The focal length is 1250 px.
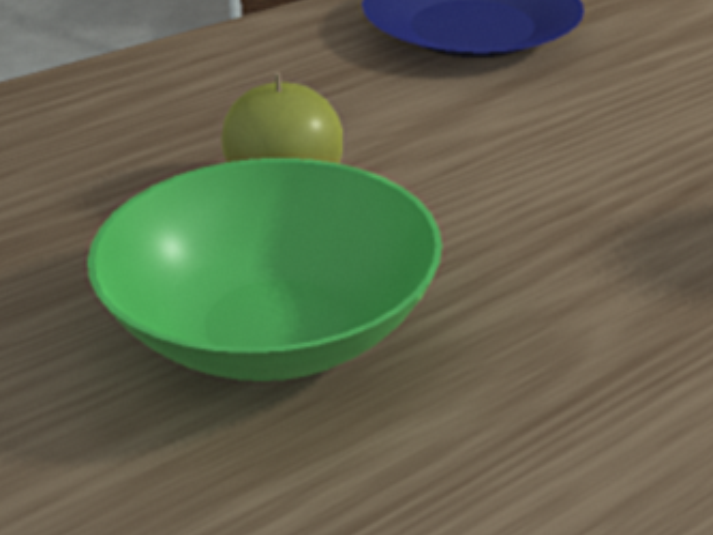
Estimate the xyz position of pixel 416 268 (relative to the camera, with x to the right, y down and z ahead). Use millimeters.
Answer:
(29, 0, 600)

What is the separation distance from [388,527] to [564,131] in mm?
347

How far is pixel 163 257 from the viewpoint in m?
0.629

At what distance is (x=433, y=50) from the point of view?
86.1cm

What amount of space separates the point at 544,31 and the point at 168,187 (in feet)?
1.137

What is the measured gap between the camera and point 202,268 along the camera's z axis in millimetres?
639

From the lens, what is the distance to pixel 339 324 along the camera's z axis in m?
0.608

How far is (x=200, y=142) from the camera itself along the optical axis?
2.517ft

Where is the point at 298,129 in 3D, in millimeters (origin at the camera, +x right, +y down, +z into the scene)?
(-30, -73, 673)

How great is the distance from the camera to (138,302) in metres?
0.599

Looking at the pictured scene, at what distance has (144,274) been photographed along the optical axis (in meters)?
0.616

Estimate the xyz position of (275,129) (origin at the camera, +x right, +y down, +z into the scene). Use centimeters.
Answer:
(-4.2, -7.2, 67.1)

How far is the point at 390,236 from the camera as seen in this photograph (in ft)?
2.059

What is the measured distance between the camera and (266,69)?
84.7cm
